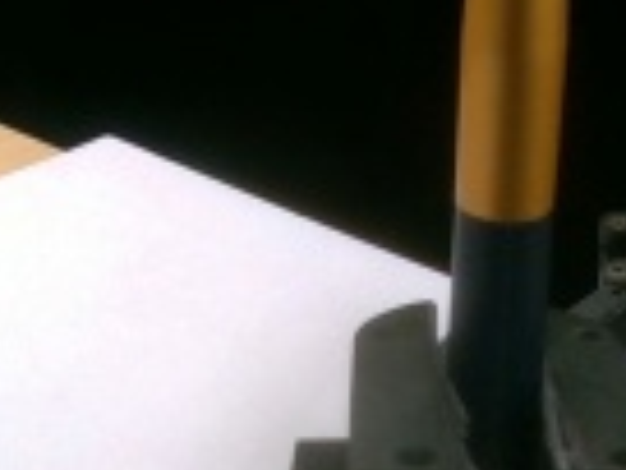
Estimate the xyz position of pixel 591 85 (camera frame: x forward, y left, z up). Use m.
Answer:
(1.045, -0.293, 0.155)

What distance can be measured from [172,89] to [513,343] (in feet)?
3.998

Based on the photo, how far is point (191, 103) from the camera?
1.270 m

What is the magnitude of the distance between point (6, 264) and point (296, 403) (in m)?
0.144

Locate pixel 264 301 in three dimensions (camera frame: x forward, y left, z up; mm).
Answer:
(464, 21, -32)

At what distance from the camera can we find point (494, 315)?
0.286ft

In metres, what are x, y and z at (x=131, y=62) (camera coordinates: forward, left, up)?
(1.297, 0.224, 0.213)

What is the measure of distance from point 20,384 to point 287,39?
857 mm

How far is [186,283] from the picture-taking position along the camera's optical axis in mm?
463

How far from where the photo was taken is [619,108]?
40.93 inches

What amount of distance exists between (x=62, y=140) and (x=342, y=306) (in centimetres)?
98.8

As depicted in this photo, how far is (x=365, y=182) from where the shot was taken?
46.46 inches

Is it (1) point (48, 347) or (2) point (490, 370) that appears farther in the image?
(1) point (48, 347)

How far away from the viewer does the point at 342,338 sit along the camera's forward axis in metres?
0.449

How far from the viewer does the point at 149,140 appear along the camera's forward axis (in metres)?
1.314

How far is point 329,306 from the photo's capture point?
474 millimetres

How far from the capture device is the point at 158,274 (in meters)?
0.466

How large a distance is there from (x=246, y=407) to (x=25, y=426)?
0.272 feet

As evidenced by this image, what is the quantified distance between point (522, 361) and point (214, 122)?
1.188 metres
